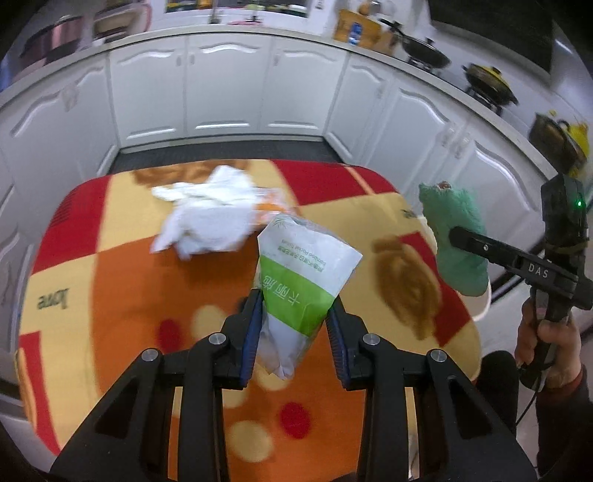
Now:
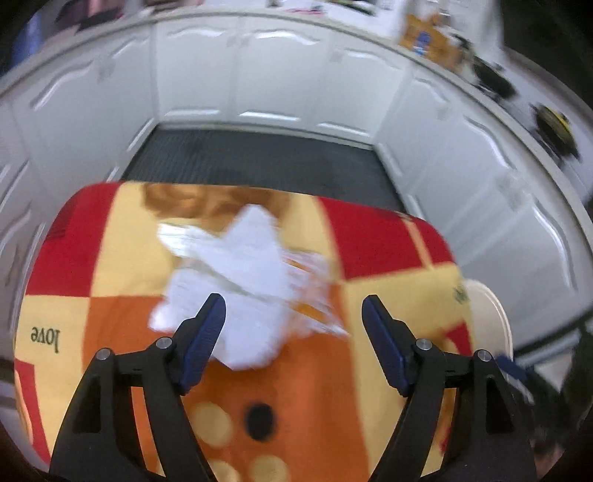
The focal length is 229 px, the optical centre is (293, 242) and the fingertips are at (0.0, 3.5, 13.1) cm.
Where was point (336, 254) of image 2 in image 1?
[290, 190]
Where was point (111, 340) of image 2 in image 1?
[117, 277]
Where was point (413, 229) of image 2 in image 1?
[354, 172]
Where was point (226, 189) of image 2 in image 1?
[199, 163]
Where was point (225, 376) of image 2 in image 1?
[217, 279]
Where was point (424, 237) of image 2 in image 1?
[364, 177]
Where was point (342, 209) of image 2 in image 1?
[290, 165]
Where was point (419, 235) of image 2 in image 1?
[360, 175]
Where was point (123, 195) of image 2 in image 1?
[117, 180]
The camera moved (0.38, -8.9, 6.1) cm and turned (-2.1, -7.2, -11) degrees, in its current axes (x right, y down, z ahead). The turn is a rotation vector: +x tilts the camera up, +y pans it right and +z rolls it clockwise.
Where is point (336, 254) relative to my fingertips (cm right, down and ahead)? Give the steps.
Match in image 1: (290, 190)
Lens distortion: small
With the camera's turn undone = (290, 190) rotated by (2.1, 7.2, 11) degrees = (330, 184)
Shift in y = 184 - 254 = -70 px
Pixels from centre = 184 - 242 = -58 px
Depth = (focal length · move down - pixels from centre · move ahead) / shift = (229 · (-8.9) - (-58) · 6.1) / (-70) = (-2038.1 - (-353.8)) / (-70) = -1684.3 / (-70) = 24.1 cm
Right of the camera = (x - centre x) · depth / focal length = (336 - 293) · 24.1 / 229 = 4.5 cm
Down from the camera = (y - centre y) · depth / focal length = (254 - 242) · 24.1 / 229 = 1.3 cm
From the fingertips = (right, down, depth) - fingertips = (4.5, 1.3, 24.1) - (0.0, 3.5, 13.1) = (4.5, -2.2, 11.0) cm
Would closing now pinch that exact spot? no
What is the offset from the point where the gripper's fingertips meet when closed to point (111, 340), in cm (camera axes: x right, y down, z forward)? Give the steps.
Match in image 1: (117, 277)
Lens distortion: too large to triangulate
Estimated depth ≈ 13.9 cm
Right of the camera ≈ -16.1 cm
Down from the camera ≈ 8.7 cm
From the fingertips = (right, down, depth) - fingertips = (-16.1, 8.7, 13.9) - (0.0, 3.5, 13.1) = (-16.1, 5.2, 0.8) cm
Would closing now pinch that exact spot? no
